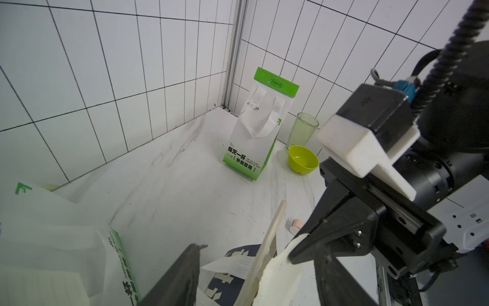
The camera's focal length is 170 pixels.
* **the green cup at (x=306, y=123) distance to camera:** 592 mm
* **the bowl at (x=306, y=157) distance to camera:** 641 mm
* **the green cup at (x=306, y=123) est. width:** 69 mm
